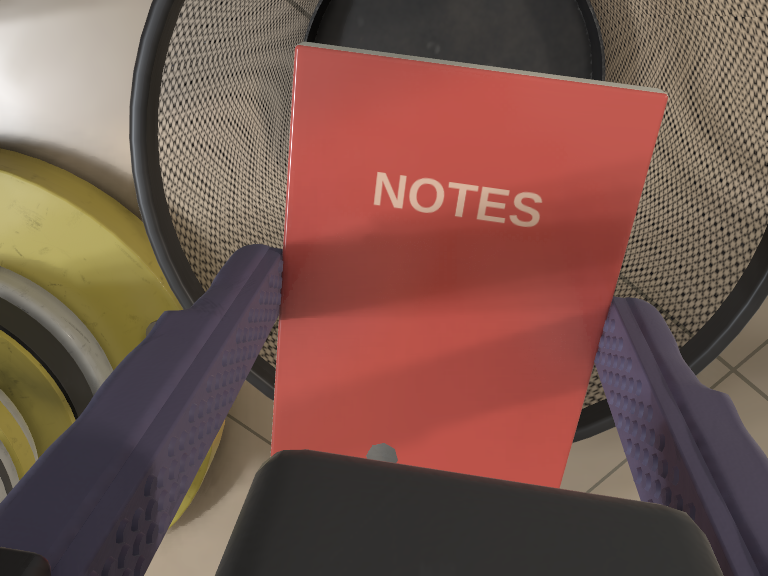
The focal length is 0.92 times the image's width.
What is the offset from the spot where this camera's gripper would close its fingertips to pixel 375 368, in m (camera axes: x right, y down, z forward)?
(-0.015, 0.016, 0.004)

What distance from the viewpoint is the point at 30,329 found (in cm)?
54.2

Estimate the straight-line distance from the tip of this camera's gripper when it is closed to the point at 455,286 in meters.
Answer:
0.009

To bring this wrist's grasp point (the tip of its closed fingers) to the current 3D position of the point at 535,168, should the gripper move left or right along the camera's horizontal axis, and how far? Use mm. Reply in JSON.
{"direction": "right", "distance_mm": 18}

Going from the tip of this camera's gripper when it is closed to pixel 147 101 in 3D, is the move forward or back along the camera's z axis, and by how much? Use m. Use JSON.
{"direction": "forward", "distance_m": 0.099}

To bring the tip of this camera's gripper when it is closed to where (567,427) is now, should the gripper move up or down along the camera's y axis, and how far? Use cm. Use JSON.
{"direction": "down", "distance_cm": 3.0}

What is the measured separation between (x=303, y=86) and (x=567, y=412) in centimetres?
9.7

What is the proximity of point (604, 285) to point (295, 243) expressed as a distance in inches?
2.73

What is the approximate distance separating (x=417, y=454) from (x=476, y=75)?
94mm

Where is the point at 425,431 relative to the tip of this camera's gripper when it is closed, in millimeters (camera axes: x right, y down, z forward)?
(-3, 32, 10)

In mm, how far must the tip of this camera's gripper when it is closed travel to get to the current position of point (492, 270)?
16

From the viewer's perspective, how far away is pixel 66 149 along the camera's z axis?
57.5 cm

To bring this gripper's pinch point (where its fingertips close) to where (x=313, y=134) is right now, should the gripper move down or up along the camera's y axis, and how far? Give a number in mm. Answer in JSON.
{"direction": "up", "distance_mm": 36}

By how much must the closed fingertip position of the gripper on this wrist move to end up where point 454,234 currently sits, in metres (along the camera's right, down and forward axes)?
(0.002, -0.015, -0.012)

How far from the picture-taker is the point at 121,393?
0.350 feet

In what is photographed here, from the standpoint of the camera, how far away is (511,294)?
0.160 meters

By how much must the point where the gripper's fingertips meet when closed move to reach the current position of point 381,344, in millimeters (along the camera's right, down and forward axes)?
(-14, 10, 1)

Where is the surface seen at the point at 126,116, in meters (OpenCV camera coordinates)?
(-0.203, -0.135, 0.561)

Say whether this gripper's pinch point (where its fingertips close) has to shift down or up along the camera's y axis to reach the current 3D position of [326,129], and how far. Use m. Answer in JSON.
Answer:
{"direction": "up", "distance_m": 0.037}

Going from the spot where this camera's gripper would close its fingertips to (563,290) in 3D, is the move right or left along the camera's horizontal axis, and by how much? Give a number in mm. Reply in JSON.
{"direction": "right", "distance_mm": 27}
